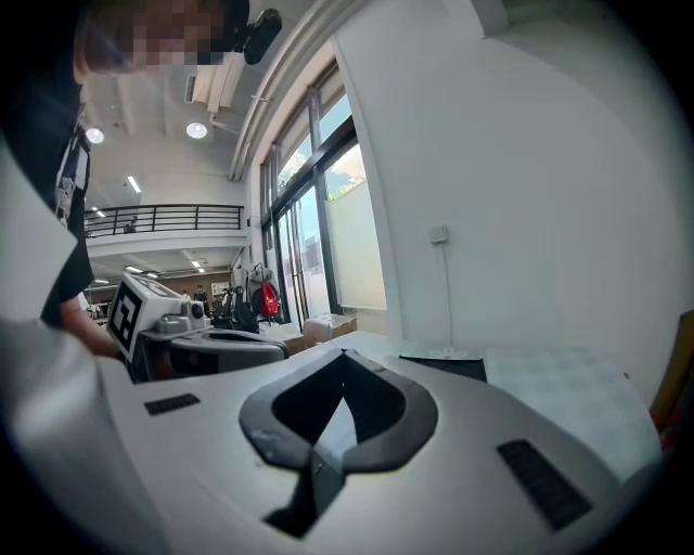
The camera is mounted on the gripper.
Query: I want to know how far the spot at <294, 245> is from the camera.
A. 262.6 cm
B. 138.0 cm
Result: A. 262.6 cm
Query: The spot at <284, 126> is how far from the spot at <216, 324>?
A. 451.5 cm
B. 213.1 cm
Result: A. 451.5 cm
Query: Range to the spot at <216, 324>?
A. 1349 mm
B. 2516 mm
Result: B. 2516 mm
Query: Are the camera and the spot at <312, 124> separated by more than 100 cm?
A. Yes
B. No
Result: A. Yes
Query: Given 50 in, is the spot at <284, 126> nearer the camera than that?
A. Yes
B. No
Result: B. No
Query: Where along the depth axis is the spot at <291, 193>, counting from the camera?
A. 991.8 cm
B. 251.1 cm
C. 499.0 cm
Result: B. 251.1 cm
